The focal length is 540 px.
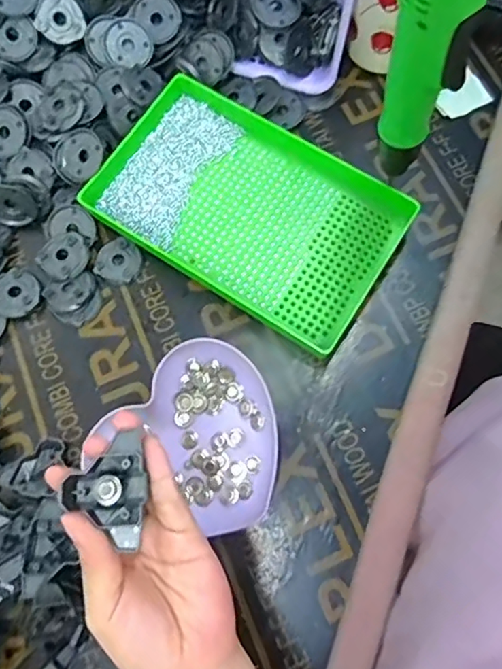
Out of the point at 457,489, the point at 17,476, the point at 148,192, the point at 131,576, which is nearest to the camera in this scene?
the point at 131,576

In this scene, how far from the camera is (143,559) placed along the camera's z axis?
321mm

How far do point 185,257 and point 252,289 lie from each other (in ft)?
0.210

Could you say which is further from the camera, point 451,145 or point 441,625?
point 451,145

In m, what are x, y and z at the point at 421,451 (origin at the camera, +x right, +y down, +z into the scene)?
(0.130, 0.089, 0.415)

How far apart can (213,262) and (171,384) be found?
107 mm

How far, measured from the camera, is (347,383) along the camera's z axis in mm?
435

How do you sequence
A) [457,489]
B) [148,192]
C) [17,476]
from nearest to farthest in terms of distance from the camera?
[457,489]
[17,476]
[148,192]

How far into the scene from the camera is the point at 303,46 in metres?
0.477

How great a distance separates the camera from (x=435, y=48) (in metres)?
0.269

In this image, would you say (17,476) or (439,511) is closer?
(439,511)

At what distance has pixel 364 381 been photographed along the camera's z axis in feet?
1.423

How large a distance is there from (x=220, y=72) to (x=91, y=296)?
9.07 inches

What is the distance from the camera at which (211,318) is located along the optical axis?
0.459m

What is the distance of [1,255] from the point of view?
467 mm

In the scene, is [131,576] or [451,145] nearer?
[131,576]

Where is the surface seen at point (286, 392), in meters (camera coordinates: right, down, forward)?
(0.029, 0.046, 0.438)

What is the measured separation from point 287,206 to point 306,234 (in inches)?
1.23

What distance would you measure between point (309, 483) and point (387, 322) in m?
0.142

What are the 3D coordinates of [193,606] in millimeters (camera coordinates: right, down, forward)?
(-30, 145, 300)

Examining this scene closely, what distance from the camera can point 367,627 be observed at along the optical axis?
39.2cm

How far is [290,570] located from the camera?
1.333ft

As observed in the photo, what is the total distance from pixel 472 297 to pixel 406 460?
0.142 meters
